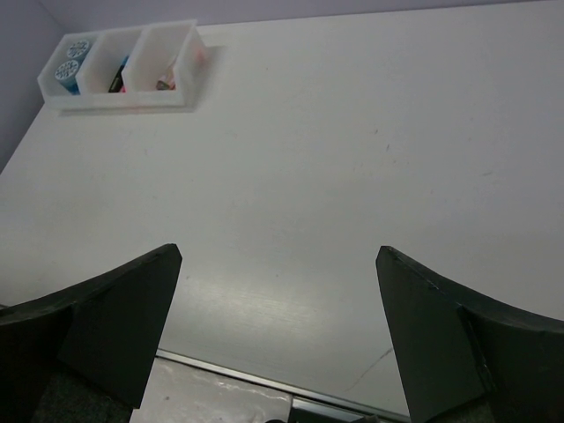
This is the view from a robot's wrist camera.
Input: what depth is the tray near (115, 97) at
A) 72 cm
B) 106 cm
C) 33 cm
D) 48 cm
Output: A
Input: Give the depth of the surface at (114, 137) relative to the camera.
A) 110 cm
B) 72 cm
Output: B
Input: Not the pixel distance, the real one: how far is the tray near (115, 97) from the surface at (285, 41)?
A) 38 cm
B) 116 cm
C) 66 cm
Output: A
